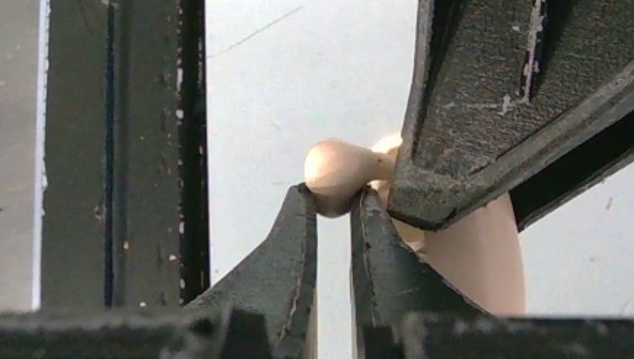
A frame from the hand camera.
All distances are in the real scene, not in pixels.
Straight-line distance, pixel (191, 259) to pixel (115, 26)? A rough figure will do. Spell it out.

one hundred seventy-eight millimetres

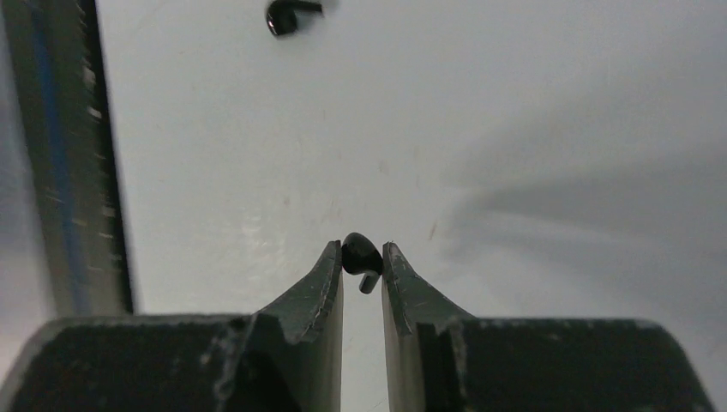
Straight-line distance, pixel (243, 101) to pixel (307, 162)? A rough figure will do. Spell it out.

fifty-five millimetres

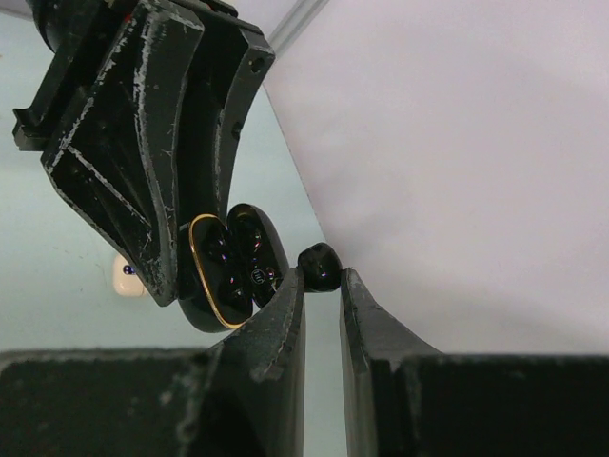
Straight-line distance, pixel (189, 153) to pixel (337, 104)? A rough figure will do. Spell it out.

five hundred eighty-eight millimetres

